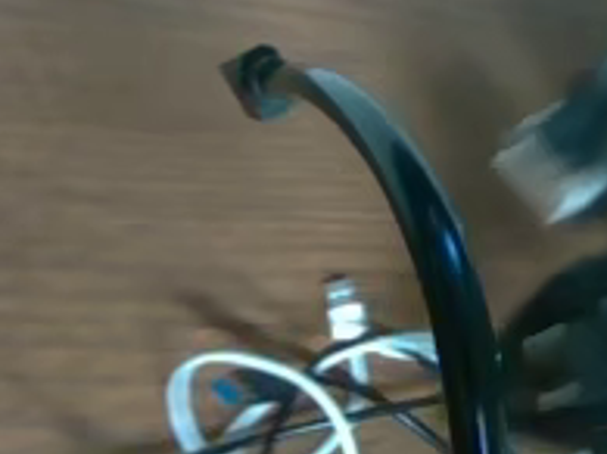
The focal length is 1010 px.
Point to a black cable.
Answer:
[421,234]

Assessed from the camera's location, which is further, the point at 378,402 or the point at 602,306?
the point at 378,402

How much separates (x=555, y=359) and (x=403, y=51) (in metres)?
0.243

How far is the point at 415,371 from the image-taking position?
47.6 centimetres

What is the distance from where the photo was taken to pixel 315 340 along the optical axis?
468 millimetres

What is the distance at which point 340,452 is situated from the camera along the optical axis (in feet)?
1.491

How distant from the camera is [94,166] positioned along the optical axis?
1.529 ft

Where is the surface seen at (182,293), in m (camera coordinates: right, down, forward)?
(-0.050, 0.029, 0.458)

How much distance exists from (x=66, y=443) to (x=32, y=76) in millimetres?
160

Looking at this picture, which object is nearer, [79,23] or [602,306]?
[602,306]

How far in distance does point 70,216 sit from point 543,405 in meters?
0.224

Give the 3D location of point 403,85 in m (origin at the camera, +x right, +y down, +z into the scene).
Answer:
(0.053, -0.074, 0.525)

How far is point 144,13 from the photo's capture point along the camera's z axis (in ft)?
1.629

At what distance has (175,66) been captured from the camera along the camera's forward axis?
49.1 centimetres

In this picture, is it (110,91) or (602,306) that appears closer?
(602,306)

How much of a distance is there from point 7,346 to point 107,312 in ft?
0.131

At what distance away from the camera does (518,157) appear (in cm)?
37.0

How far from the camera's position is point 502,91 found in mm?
541
